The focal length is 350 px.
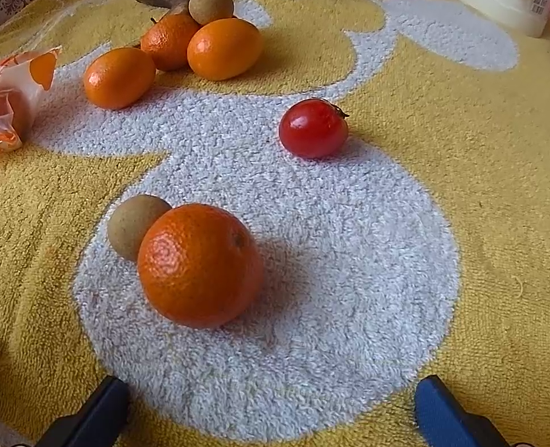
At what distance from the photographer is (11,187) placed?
16.2 centimetres

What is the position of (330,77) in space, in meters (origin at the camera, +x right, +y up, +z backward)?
(0.033, 0.089, -0.196)

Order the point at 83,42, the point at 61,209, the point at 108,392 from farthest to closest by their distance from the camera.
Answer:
the point at 83,42
the point at 61,209
the point at 108,392

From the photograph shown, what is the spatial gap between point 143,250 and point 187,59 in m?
0.146

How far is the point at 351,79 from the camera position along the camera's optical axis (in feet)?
0.643

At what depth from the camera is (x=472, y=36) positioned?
249mm

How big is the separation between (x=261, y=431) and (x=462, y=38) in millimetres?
321

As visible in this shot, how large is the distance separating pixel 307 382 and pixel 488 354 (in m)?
0.070

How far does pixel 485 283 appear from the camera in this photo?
122 millimetres

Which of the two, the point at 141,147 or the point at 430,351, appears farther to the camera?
the point at 141,147

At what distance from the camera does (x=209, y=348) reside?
4.30 inches

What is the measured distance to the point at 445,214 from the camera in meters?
0.142

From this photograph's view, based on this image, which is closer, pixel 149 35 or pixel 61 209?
pixel 61 209

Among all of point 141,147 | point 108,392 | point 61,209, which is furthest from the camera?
point 141,147

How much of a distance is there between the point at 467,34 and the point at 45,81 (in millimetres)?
333

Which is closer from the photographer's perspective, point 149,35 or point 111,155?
point 111,155

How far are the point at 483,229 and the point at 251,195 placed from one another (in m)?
0.104

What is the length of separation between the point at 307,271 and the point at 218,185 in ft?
0.181

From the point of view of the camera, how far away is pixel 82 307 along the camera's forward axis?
11.7 centimetres

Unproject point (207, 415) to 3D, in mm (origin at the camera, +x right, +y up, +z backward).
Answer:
(-21, -59, -96)

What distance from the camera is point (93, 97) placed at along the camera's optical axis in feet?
0.566

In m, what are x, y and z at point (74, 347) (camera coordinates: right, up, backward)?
(-0.075, -0.043, -0.108)

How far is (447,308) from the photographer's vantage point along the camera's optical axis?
118 mm
